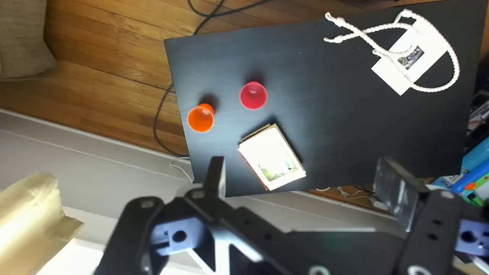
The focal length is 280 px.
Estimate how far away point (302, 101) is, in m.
0.86
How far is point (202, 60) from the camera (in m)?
0.83
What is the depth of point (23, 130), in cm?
127.8
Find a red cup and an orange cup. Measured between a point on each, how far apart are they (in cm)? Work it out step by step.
Red cup: at (253, 94), depth ≈ 86.3 cm
Orange cup: at (199, 117), depth ≈ 87.6 cm
Difference across the image ≈ 18.3 cm
Depth difference = 87.6 − 86.3 = 1.3 cm
Total distance = √(difference across the image² + depth difference²) = √(18.3² + 1.3²) = 18.3 cm
